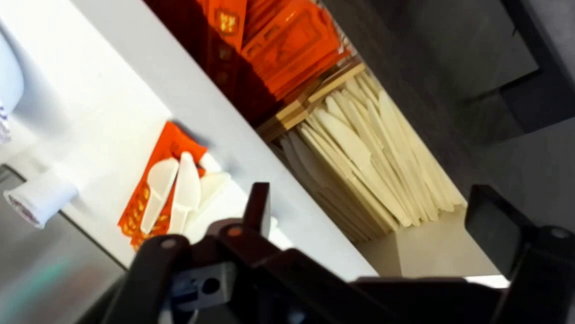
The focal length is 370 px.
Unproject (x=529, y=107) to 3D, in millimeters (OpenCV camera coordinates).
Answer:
(150, -34, 223)

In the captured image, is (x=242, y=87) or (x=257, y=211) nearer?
(x=257, y=211)

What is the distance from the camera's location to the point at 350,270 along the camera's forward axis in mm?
264

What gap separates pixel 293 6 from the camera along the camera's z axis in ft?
0.851

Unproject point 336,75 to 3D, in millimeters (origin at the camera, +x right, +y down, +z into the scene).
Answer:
(37, -65, 272)

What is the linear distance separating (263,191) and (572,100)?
19.3 cm

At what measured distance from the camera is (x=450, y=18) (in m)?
0.217

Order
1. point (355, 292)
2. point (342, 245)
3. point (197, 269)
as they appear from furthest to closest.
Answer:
point (342, 245), point (197, 269), point (355, 292)

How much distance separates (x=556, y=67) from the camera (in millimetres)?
202

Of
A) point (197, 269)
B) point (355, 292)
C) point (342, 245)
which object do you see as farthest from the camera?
point (342, 245)

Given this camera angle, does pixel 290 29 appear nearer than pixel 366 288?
No

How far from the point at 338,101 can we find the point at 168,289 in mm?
227

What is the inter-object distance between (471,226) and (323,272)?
0.311ft

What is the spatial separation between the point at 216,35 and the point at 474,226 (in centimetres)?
23.7

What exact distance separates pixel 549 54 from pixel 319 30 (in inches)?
5.54

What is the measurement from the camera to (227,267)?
0.113 metres

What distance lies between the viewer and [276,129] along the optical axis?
1.075ft

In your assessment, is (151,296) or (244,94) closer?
(151,296)

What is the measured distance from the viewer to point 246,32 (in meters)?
0.289

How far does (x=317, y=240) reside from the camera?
0.260m

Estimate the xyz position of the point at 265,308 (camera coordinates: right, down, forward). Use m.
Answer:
(-0.006, 0.039, 0.098)

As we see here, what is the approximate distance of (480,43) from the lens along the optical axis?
22.2cm

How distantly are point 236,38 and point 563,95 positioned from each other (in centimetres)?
22.7
